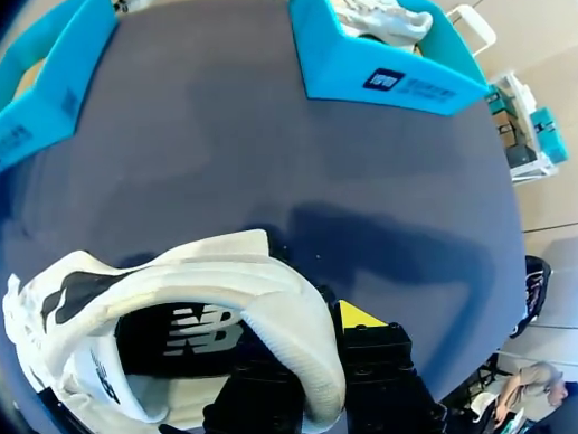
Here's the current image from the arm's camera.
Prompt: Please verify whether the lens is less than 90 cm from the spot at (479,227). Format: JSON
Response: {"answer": true}

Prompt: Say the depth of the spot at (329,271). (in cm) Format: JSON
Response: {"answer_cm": 31.4}

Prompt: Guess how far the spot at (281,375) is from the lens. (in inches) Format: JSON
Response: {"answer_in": 2.6}

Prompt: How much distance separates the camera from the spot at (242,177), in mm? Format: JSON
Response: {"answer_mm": 306}

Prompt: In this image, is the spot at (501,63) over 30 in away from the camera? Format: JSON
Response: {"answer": true}

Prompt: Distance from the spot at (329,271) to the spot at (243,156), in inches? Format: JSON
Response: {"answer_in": 7.7}

